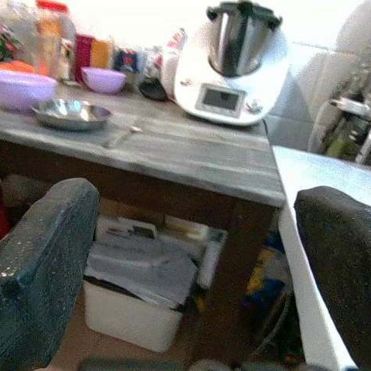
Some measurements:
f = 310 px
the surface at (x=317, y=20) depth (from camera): 95 centimetres
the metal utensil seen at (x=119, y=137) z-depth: 56 centimetres
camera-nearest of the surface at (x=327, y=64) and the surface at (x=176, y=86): the surface at (x=176, y=86)
